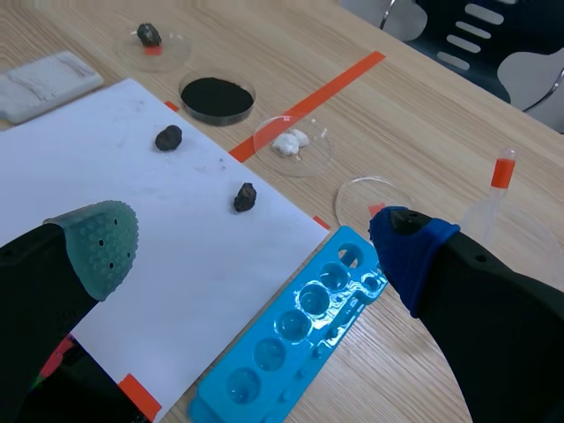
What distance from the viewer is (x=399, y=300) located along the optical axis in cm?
31.6

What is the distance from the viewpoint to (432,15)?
1072 mm

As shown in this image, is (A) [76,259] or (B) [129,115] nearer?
(A) [76,259]

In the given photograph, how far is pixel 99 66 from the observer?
16.06 inches

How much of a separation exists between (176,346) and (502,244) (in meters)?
0.346

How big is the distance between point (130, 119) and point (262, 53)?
212 millimetres

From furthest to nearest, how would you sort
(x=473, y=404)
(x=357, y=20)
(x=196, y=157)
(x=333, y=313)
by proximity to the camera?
(x=357, y=20), (x=196, y=157), (x=333, y=313), (x=473, y=404)

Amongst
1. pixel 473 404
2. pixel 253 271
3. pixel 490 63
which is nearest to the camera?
pixel 473 404

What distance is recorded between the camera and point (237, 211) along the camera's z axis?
1.096 ft

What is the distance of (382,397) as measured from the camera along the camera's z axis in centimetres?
26.8

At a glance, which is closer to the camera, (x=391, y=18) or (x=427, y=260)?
(x=427, y=260)

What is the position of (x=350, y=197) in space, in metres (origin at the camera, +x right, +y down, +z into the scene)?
(0.067, -0.012, 0.369)

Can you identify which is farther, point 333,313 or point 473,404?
point 333,313

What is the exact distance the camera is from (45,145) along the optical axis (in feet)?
1.093

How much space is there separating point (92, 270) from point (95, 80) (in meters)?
0.359

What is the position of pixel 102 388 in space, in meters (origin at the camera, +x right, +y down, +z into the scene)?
(-0.129, 0.124, 0.236)

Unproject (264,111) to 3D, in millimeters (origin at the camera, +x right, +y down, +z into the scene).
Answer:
(-28, -119, 419)

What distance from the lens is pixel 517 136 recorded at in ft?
1.600

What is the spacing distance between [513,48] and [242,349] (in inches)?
47.78

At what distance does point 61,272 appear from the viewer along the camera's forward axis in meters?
0.087

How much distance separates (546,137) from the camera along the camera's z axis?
498 mm

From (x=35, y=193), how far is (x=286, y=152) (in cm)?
24.1

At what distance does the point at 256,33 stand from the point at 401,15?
31.58 inches
